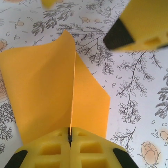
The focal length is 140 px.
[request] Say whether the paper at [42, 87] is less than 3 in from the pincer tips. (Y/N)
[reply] Y
